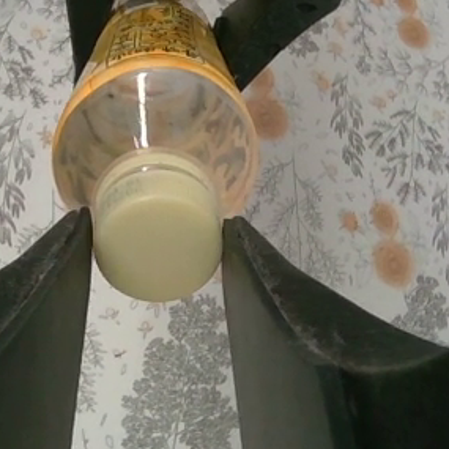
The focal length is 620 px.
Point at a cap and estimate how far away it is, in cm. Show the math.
Pixel: (156, 218)
Edge pixels: (157, 150), (157, 301)
Apparent span = 301 - 150 = 151 px
Actual span ≈ 3.6 cm
Depth = focal length · actual span / apparent span = 620 · 3.6 / 151 = 14.8 cm
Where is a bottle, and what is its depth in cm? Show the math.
Pixel: (156, 136)
Edge pixels: (68, 104), (251, 185)
Apparent span = √((251 - 68)² + (185 - 104)²) = 200 px
Actual span ≈ 5.8 cm
Depth = focal length · actual span / apparent span = 620 · 5.8 / 200 = 18.0 cm
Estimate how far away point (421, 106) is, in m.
0.630
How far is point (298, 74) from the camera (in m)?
0.600
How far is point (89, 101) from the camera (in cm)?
17.0
